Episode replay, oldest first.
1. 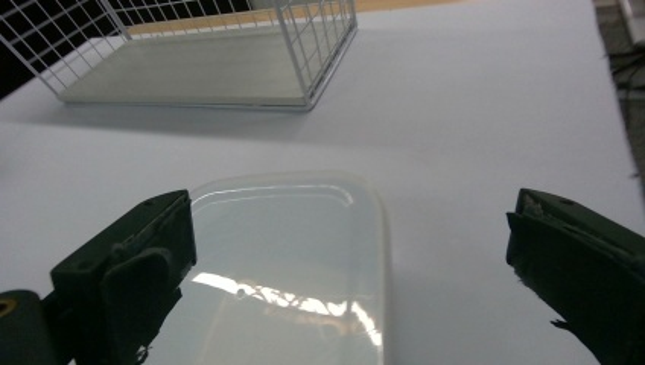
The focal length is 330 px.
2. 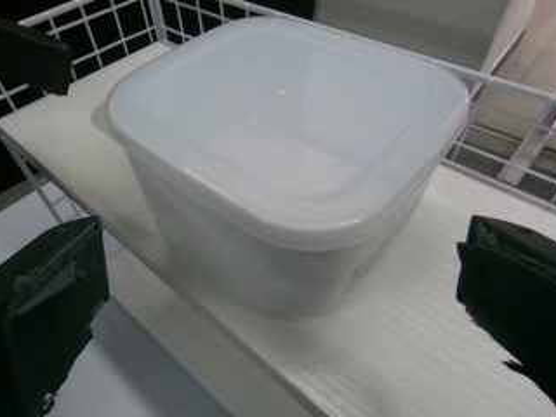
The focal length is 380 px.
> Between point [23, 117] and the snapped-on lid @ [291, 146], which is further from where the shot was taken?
point [23, 117]
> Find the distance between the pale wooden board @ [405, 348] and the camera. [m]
0.151 meters
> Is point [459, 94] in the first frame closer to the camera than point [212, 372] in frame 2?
yes
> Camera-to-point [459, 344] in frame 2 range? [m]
0.152 meters
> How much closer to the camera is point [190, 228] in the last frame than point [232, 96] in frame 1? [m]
0.173 meters
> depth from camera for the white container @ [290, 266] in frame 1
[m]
0.210 meters
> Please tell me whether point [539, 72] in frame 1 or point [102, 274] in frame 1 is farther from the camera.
point [539, 72] in frame 1
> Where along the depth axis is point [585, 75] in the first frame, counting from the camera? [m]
0.259 meters
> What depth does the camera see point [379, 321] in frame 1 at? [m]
0.175 meters
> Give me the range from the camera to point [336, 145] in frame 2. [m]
0.139 meters
